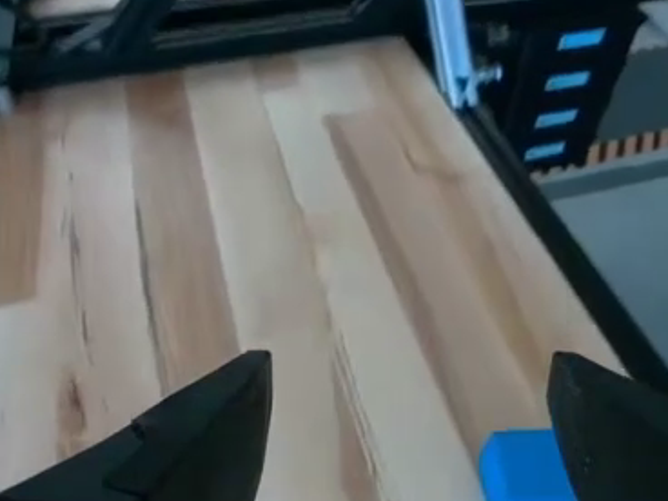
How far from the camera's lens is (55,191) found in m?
0.382

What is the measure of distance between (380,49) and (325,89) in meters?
0.073

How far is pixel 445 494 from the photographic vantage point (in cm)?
24.7

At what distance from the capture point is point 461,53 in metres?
0.437

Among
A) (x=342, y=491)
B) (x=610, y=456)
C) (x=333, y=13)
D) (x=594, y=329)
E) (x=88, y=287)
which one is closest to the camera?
(x=610, y=456)

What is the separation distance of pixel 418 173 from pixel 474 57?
0.123 metres

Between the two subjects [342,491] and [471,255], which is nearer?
[342,491]

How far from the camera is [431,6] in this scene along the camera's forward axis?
17.46 inches

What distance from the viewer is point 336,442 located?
265mm

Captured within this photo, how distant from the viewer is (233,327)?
309 mm

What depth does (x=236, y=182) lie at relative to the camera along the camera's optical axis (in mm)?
385

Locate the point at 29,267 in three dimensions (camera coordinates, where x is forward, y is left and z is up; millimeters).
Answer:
(340, 171, -10)

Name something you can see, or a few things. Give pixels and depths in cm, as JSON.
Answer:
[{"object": "smooth blue cube", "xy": [525, 480], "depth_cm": 22.1}]

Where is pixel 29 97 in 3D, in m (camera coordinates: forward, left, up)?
(0.452, 0.225, 0.113)

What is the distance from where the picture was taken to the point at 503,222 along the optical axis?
35.6 cm

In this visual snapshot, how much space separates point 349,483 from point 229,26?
374 mm

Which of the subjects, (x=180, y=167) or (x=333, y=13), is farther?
(x=333, y=13)

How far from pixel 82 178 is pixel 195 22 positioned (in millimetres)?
182
